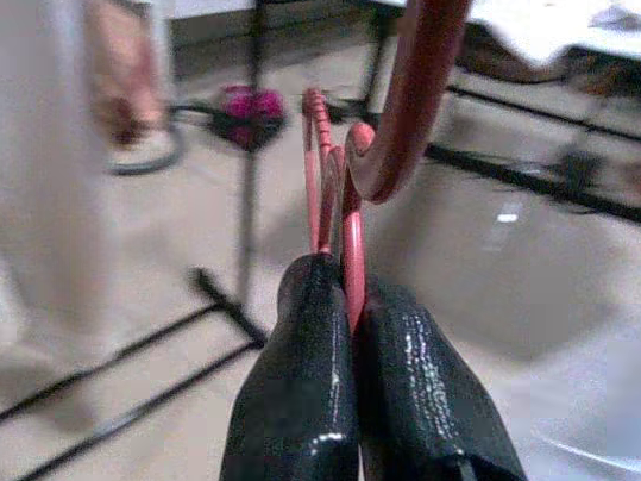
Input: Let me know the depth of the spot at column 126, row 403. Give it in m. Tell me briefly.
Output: Its depth is about 0.889 m.
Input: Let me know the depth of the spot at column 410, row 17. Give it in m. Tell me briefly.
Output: Its depth is about 0.054 m.
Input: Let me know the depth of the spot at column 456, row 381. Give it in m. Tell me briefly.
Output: Its depth is about 0.064 m.
